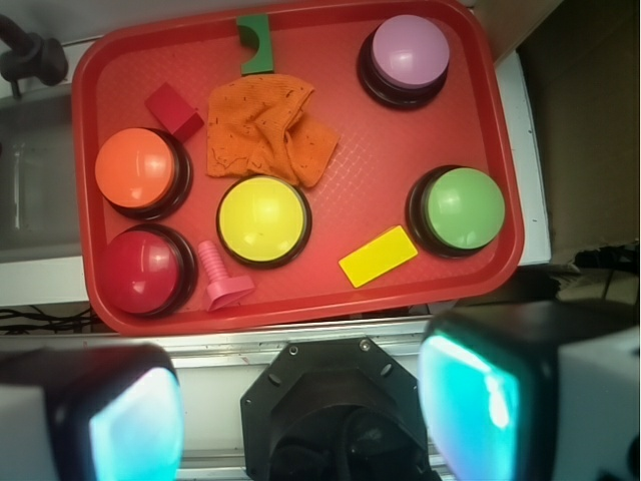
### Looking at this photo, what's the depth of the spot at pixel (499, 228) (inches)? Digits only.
11.1

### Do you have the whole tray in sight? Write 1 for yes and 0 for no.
1

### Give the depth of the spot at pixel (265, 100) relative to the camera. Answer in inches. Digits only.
11.2

